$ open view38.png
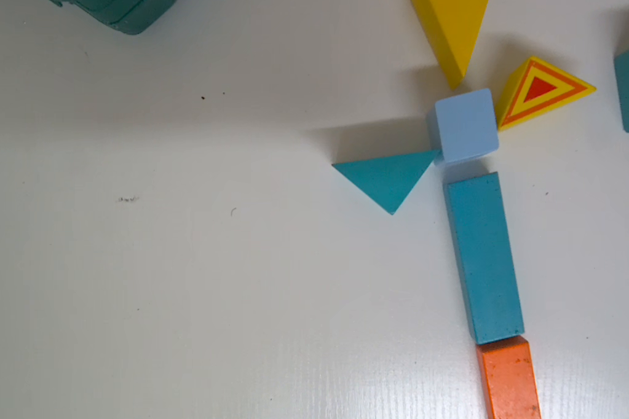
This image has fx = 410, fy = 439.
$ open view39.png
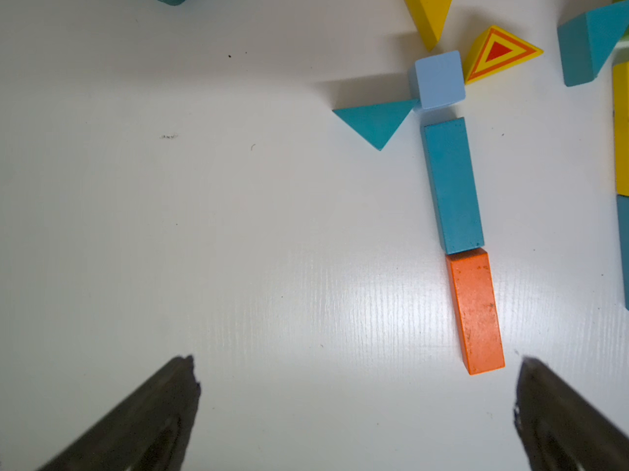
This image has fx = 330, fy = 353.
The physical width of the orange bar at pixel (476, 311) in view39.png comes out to 3.1 cm.
